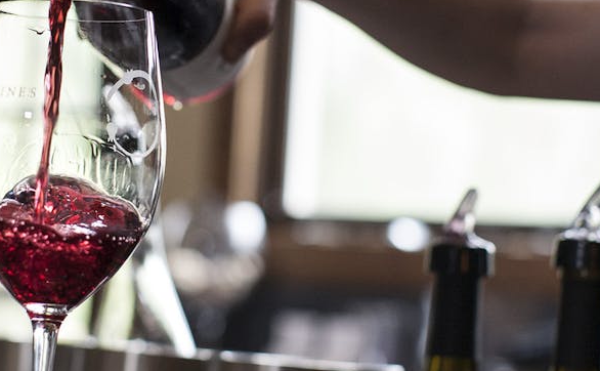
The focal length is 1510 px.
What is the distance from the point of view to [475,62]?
1196 millimetres

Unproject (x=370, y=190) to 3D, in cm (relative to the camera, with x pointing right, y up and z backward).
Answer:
(19, -1, -409)

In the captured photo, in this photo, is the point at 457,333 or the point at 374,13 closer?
the point at 457,333

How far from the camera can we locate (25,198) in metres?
0.68

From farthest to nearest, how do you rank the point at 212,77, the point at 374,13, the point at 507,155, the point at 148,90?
the point at 507,155, the point at 374,13, the point at 212,77, the point at 148,90

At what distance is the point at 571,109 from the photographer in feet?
12.6

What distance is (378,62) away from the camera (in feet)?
13.5

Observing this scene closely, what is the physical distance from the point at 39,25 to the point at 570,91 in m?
0.61

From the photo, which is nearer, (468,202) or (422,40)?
(468,202)

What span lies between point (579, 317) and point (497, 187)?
10.3ft

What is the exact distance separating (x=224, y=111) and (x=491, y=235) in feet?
2.80

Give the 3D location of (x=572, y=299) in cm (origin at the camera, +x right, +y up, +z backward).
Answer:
(14, -6, -77)

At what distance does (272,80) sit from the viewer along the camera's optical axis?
4237 mm

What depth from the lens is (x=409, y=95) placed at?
159 inches

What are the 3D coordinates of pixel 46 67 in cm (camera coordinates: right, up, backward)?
(-11, 5, -67)

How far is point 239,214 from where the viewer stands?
13.0 ft

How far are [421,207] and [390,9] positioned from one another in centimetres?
287

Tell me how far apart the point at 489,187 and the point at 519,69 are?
2.71m

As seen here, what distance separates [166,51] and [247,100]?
3280mm

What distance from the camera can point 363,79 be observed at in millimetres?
4126

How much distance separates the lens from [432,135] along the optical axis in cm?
400

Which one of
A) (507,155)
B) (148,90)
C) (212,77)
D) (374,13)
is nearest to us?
(148,90)

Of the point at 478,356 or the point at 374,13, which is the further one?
the point at 374,13
